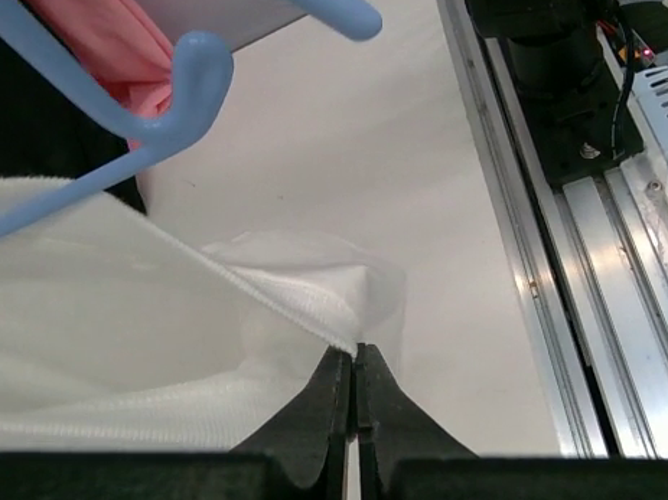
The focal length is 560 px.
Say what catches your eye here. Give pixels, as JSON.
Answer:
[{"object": "stretched cloth", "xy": [90, 324]}]

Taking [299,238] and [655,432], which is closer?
[655,432]

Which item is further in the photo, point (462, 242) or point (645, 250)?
point (462, 242)

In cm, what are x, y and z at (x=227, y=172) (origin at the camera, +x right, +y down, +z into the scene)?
(-11.0, -8.0, 59.9)

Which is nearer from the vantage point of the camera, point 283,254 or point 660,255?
point 660,255

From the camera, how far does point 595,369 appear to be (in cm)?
34.5

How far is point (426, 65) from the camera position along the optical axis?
21.15 inches

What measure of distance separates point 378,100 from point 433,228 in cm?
16.1

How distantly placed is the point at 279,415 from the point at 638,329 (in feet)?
1.059

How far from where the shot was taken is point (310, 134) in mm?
566

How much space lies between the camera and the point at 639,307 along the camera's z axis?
349 mm

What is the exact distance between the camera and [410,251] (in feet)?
1.478

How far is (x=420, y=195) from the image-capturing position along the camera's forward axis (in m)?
0.472

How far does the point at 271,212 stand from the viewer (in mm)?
543

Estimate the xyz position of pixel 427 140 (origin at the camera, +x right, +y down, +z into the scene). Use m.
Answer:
(0.082, -0.095, 0.495)

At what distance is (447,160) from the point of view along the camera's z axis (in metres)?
0.475

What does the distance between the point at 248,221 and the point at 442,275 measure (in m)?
0.210

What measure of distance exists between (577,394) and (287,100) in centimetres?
41.5
